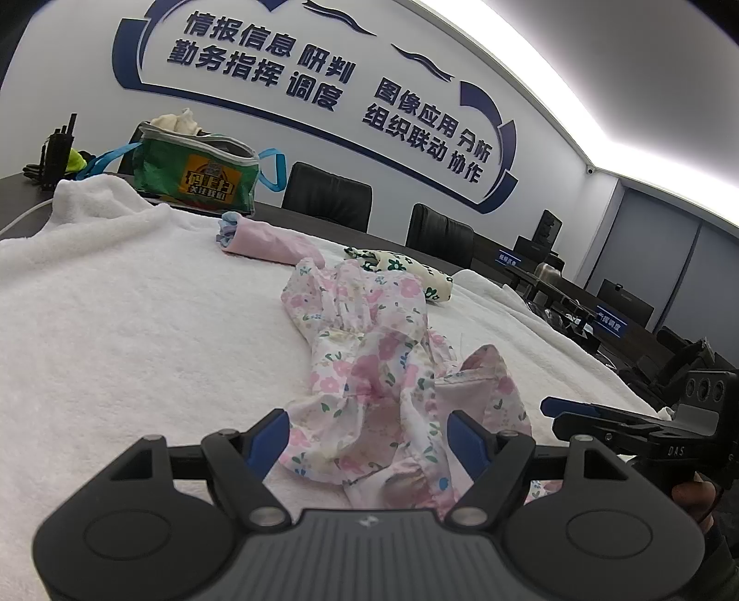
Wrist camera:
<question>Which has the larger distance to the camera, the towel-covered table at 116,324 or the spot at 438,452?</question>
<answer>The towel-covered table at 116,324.</answer>
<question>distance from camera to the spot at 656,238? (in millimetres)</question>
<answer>About 3013 millimetres.</answer>
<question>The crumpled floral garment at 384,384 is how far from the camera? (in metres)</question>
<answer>About 0.18 metres.</answer>
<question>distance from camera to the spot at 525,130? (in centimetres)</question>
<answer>About 299 centimetres.</answer>
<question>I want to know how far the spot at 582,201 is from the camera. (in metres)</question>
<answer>About 3.70 metres.</answer>
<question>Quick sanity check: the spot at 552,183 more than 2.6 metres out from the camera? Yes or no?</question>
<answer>Yes.</answer>
